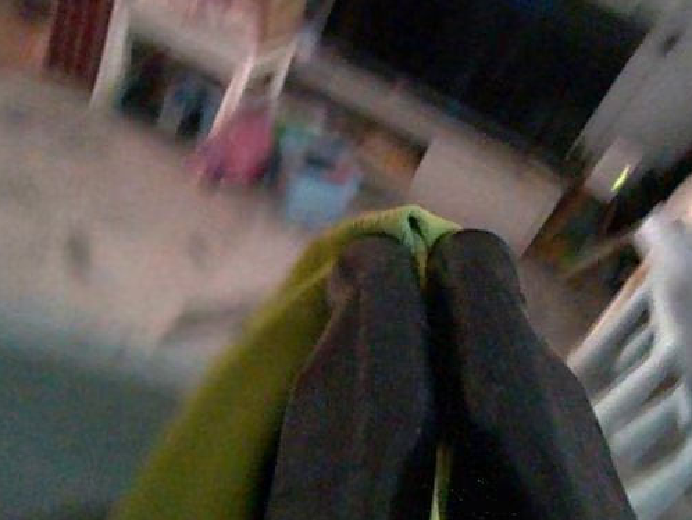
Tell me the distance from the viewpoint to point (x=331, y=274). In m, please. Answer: I'd say 0.085 meters.
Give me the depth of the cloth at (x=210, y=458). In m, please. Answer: The camera is 0.095 meters from the cloth at (x=210, y=458).
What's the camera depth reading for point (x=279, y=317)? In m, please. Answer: Around 0.094 meters.
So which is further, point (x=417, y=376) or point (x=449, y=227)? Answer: Point (x=449, y=227) is the farther one.
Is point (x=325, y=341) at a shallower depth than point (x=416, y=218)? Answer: Yes
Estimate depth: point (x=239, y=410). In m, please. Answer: That's 0.093 meters.
